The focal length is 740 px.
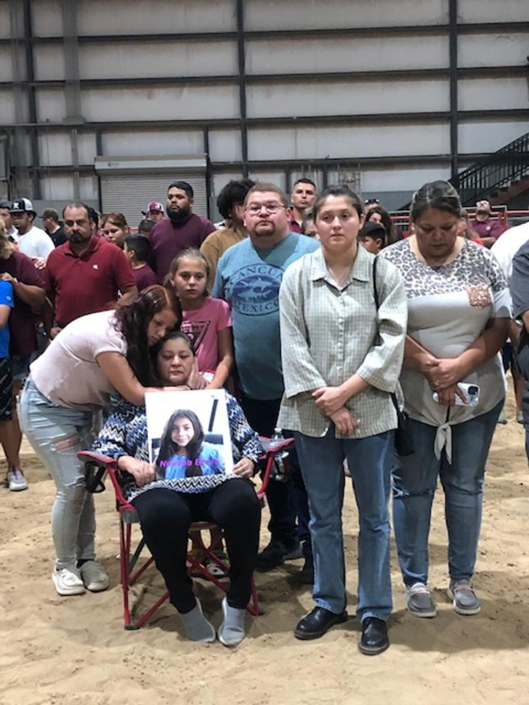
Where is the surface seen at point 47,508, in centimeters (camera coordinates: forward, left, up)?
(418, 123, -89)

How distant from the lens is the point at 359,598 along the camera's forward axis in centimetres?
256

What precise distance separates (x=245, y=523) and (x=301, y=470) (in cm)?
32

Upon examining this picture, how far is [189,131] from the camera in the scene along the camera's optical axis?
14438 mm

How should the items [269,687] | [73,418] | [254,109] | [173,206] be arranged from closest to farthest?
[269,687]
[73,418]
[173,206]
[254,109]

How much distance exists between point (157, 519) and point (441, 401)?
41.1 inches

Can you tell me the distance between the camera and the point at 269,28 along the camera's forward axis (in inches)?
561

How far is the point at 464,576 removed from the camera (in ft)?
9.12

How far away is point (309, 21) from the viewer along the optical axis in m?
14.2

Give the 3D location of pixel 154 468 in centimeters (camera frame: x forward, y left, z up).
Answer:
(260, 39, -41)

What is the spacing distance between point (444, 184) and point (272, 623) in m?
1.69

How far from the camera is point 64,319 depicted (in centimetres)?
423

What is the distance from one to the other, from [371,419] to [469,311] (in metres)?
0.51

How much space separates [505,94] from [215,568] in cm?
1375

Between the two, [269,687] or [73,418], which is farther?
[73,418]

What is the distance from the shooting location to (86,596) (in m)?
3.04

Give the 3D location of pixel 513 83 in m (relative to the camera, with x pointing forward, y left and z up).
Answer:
(14.42, -4.87, 5.26)

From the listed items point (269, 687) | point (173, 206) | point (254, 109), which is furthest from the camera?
point (254, 109)

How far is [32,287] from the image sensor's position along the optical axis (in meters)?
4.25

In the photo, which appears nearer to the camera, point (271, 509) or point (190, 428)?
point (190, 428)

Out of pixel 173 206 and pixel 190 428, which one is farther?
pixel 173 206

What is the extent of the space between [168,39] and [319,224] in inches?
514

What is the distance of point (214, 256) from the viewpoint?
12.9ft
